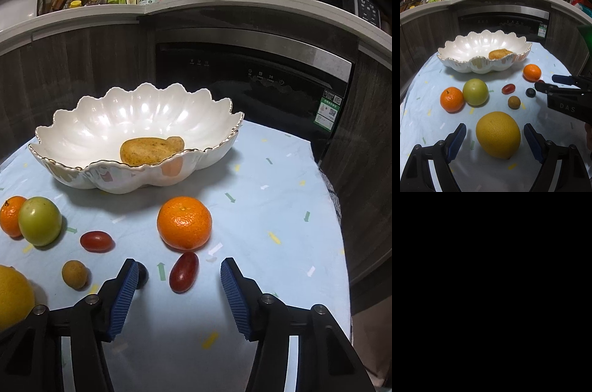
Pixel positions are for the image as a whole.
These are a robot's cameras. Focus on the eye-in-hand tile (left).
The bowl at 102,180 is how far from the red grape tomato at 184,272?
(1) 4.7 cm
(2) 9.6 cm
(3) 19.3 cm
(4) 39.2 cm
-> (2) 9.6 cm
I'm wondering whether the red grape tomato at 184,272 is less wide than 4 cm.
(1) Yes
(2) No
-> (1) Yes
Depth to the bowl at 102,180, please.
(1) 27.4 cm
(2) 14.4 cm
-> (2) 14.4 cm
